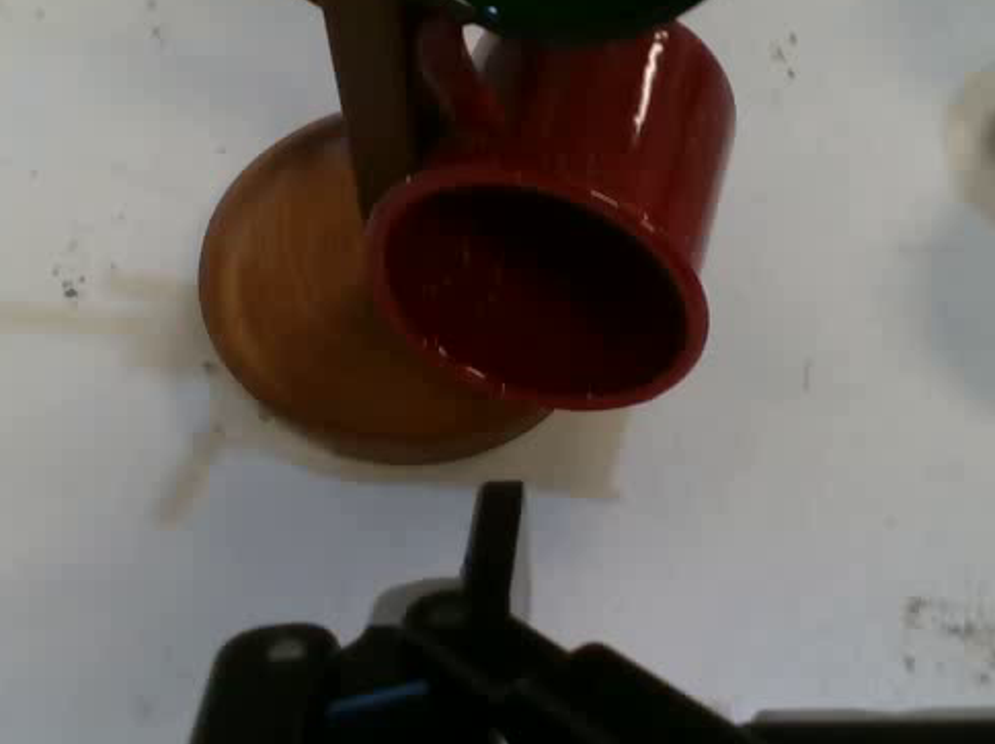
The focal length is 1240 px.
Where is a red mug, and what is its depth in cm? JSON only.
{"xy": [536, 259], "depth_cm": 40.4}
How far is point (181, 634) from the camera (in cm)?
38.2
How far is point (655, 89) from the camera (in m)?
0.35
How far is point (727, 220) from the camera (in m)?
0.47
